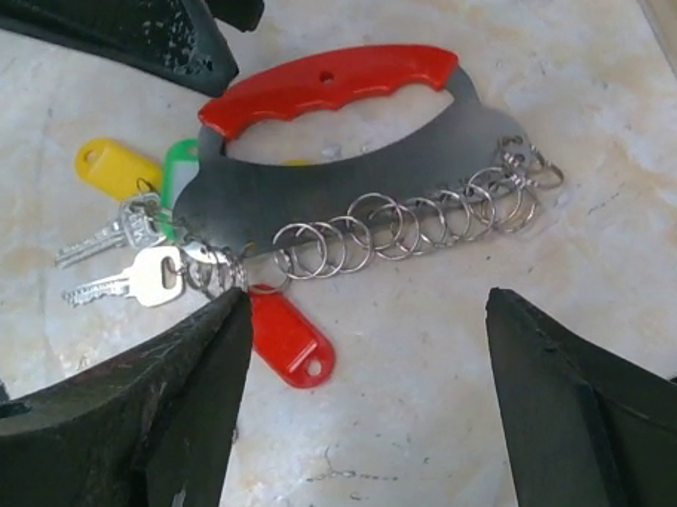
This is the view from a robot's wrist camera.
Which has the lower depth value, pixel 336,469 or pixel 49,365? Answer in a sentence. Pretty sure it's pixel 336,469.
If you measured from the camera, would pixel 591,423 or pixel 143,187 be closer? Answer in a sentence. That would be pixel 591,423.
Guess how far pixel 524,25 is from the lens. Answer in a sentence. I'd say 255 mm.
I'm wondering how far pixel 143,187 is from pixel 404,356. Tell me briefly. Best guess: 136 mm.
